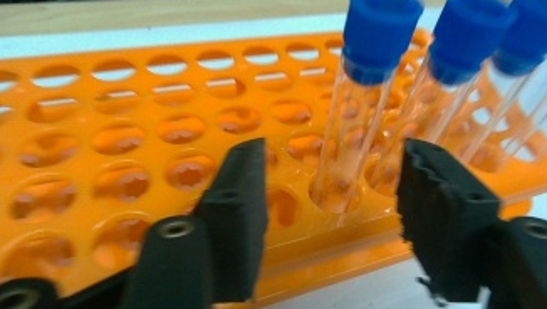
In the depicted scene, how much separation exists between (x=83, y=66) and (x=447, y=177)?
0.519 feet

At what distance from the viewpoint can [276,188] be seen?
12.9 centimetres

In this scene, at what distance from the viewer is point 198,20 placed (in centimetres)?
34.0

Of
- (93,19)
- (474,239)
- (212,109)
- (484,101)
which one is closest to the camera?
(474,239)

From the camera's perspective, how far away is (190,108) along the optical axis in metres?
0.154

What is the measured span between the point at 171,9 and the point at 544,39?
332mm

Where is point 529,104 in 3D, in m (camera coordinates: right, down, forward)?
(0.088, -0.017, 0.118)

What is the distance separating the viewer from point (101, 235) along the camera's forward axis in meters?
0.114

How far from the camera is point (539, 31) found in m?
0.086

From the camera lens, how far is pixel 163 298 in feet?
0.180

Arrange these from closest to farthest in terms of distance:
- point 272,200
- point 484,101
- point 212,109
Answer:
point 484,101, point 272,200, point 212,109

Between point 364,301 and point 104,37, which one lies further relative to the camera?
point 104,37

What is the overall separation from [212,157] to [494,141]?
106 millimetres

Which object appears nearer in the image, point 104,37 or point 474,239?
point 474,239

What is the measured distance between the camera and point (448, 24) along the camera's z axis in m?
0.082

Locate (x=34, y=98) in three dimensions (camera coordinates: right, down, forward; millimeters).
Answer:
(-95, -22, 151)

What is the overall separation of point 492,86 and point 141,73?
0.458ft

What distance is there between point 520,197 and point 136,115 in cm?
15.9

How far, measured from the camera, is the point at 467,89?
0.310 ft

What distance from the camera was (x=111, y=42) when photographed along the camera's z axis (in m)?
0.270

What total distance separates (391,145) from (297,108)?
5.2 cm

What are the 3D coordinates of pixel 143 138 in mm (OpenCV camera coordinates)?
(-49, -6, 142)

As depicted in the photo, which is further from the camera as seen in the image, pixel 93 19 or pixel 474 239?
pixel 93 19
